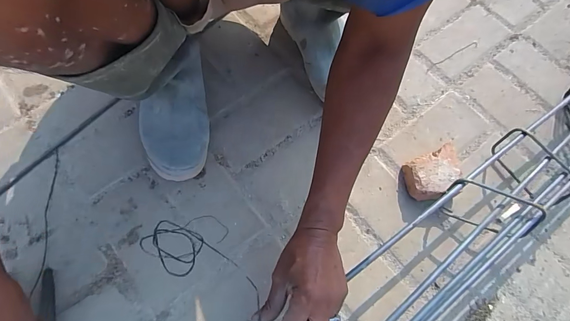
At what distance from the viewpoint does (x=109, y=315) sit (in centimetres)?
44.8

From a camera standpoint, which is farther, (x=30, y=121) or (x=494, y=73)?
(x=494, y=73)

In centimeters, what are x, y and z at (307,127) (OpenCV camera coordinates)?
(3.9, -5.8, 56.7)

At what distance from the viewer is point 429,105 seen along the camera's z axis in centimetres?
58.8

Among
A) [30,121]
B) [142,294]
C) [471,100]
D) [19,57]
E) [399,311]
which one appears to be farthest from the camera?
[471,100]

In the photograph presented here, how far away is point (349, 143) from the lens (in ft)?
1.233

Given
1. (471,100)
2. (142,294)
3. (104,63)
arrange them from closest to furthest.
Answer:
1. (104,63)
2. (142,294)
3. (471,100)

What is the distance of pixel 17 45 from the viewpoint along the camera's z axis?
170 mm

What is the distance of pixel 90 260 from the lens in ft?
1.538

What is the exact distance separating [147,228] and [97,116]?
0.741 ft

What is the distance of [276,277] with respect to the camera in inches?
14.76

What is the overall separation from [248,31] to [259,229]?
38.6 cm

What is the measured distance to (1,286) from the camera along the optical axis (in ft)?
1.090

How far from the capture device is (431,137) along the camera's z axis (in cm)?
56.6

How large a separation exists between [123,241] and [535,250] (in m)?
0.636

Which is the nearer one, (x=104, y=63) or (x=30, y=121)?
(x=104, y=63)

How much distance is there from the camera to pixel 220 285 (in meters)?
0.466

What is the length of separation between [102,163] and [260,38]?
365 mm

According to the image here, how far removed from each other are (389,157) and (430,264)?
0.592 feet

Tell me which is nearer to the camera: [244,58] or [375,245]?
[375,245]

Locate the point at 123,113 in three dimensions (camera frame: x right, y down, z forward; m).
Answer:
(-0.283, -0.082, 0.562)

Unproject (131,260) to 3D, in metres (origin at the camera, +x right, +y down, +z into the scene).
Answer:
(-0.224, 0.147, 0.469)

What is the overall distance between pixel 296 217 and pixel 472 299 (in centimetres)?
28.4
